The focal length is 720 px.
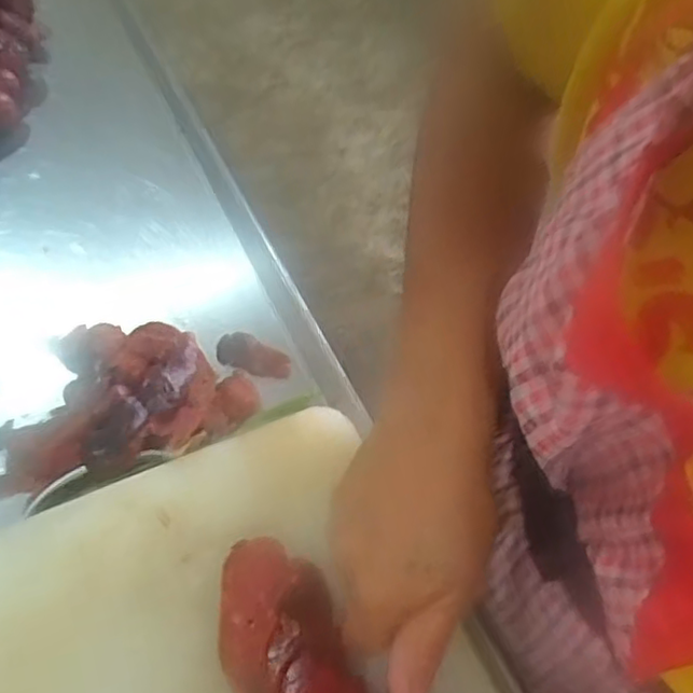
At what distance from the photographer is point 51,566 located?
14.55 inches

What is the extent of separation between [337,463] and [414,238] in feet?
0.454

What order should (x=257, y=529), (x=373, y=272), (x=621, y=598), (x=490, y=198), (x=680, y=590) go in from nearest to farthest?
(x=680, y=590) < (x=621, y=598) < (x=490, y=198) < (x=257, y=529) < (x=373, y=272)

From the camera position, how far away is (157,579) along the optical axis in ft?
1.223

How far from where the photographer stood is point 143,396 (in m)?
0.434

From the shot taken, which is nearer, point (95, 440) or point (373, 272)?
point (95, 440)

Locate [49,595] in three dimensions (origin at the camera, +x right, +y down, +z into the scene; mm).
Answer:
(-151, 126, 362)

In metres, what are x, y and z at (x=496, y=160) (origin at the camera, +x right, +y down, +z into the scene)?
(0.072, -0.090, 0.347)

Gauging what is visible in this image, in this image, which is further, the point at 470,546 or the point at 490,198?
the point at 490,198

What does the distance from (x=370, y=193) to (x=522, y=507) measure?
173.0 cm

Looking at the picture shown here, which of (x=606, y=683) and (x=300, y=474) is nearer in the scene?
(x=606, y=683)

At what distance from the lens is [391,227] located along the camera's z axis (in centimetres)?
189.6

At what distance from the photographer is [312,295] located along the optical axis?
1711mm

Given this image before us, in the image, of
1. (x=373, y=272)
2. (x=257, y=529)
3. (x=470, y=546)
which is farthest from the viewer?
(x=373, y=272)

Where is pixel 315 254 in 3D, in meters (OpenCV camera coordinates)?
(-0.080, -0.233, 1.835)

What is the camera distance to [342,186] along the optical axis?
6.766ft

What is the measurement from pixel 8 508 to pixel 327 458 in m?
0.189

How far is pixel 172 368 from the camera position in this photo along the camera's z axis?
0.455 metres

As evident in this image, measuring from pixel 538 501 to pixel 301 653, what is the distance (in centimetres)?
12.8

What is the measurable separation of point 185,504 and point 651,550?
0.246m

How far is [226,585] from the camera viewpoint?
1.135ft

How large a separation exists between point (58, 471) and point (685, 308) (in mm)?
353

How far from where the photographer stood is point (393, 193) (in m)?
1.971
